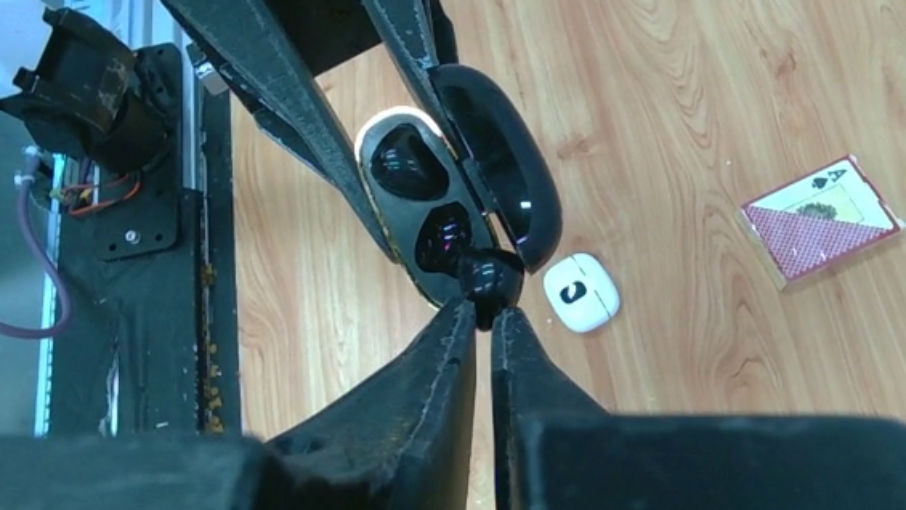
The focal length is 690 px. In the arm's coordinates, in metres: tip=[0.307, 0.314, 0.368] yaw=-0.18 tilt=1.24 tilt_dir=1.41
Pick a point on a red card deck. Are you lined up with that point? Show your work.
Red card deck: at (818, 218)
Spot straight below the gripper: (543, 440)
Offset right in the image ≈ 0.199 m
Offset up in the image ≈ 0.147 m
Image right, in the arm's axes = (cos(yaw), sin(yaw)) = (cos(-0.18), sin(-0.18)) = (0.984, -0.179)
Image up, in the arm's axes = (-sin(yaw), cos(yaw)) = (0.179, 0.984)
Move = offset right × image right + offset up × image up = 0.199 × (0.984, -0.179) + 0.147 × (0.179, 0.984) = (0.222, 0.109) m
Target = tip + move = (0.307, 0.314) + (0.222, 0.109) = (0.529, 0.423) m
Length of the move = √(0.222² + 0.109²) = 0.247 m
Lined up (within 0.02 m)? 0.247 ≥ 0.02, so no
